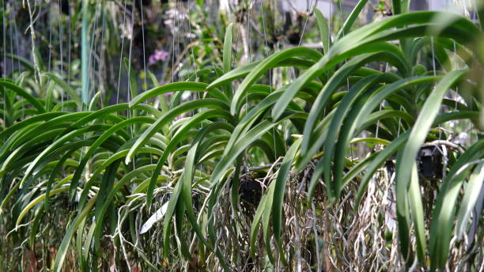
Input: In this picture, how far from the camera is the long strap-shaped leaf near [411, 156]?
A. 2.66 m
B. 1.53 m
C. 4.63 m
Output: B. 1.53 m
